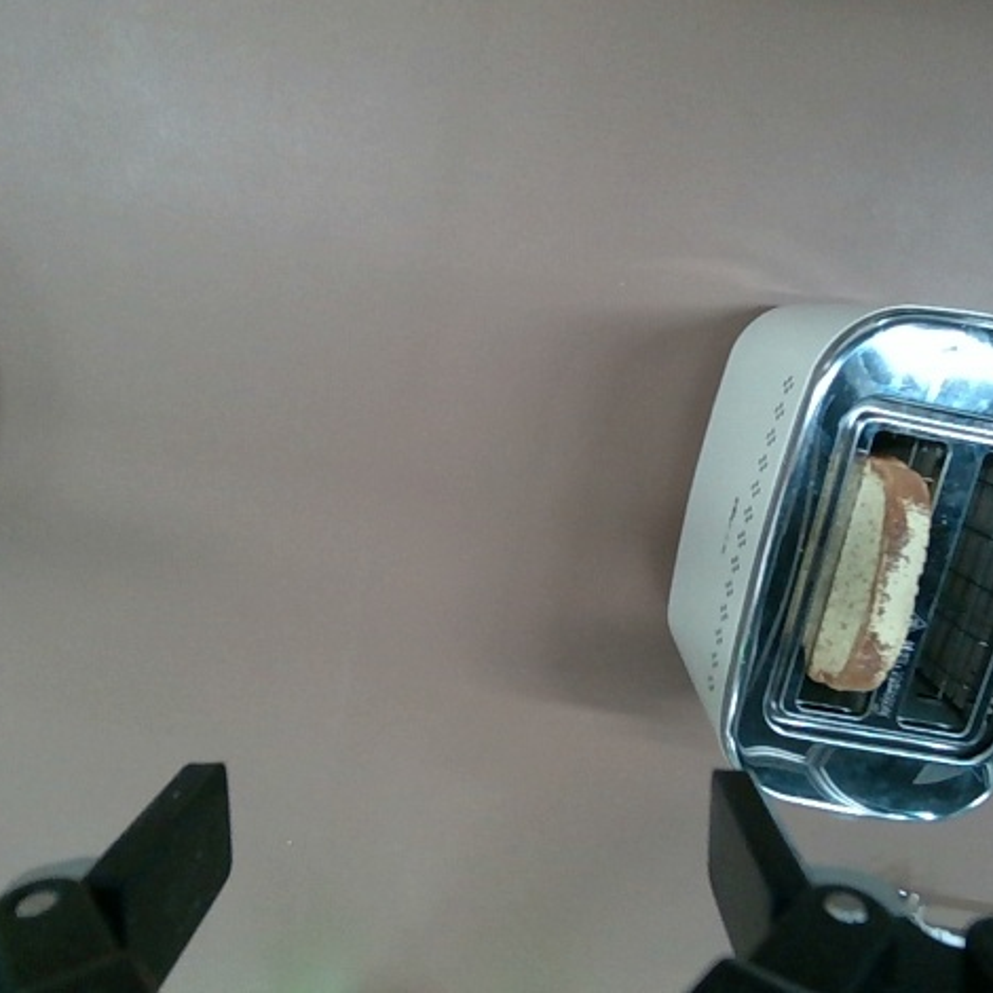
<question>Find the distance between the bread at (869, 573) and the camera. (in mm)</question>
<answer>Approx. 339 mm</answer>
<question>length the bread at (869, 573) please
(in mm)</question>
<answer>Approx. 102 mm</answer>
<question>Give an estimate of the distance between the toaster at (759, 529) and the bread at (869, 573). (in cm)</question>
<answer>Approx. 6.2 cm</answer>
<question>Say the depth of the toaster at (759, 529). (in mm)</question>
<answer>Approx. 390 mm</answer>
